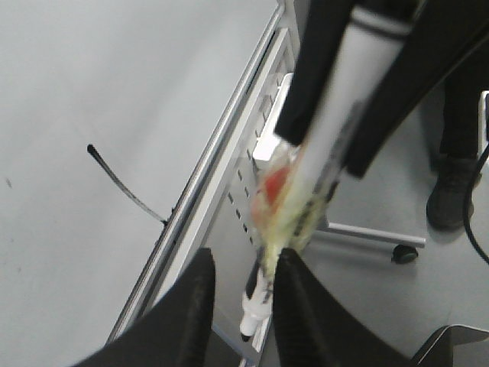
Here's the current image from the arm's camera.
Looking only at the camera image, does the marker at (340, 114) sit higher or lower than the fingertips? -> higher
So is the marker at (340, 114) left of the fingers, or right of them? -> right
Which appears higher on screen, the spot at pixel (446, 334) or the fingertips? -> the fingertips
